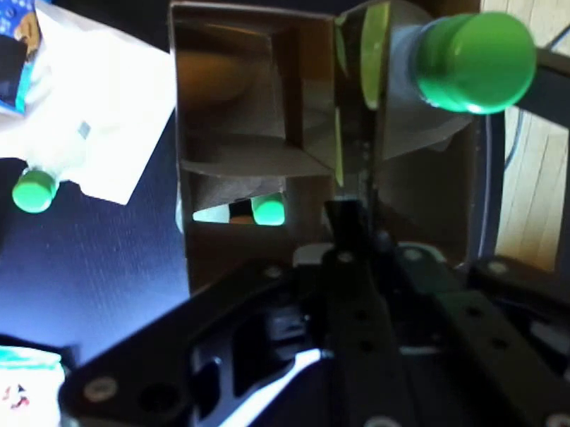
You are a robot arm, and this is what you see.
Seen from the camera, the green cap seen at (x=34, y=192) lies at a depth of thirty-five centimetres.
